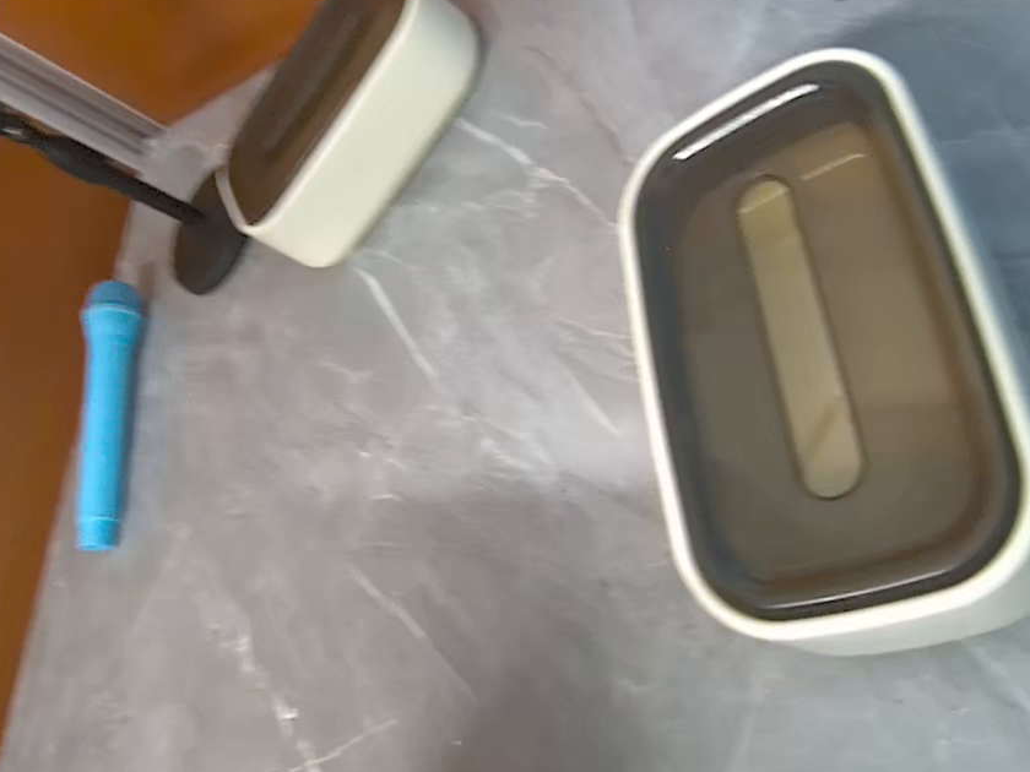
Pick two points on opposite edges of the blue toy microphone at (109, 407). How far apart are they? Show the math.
Actual size ≈ 23.3 cm
Endpoints: (105, 551), (114, 281)
Size in pixels = sqrt((114 - 105)^2 + (551 - 281)^2) = 270 px
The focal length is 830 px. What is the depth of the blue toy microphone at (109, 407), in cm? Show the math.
Depth = focal length * actual size / size in pixels = 830 * 23.3 / 270 = 71.6 cm
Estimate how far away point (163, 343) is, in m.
0.760
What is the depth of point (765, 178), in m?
0.328
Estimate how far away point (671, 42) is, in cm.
46.5
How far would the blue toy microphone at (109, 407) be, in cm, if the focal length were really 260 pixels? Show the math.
Depth = focal length * actual size / size in pixels = 260 * 23.3 / 270 = 22.4 cm
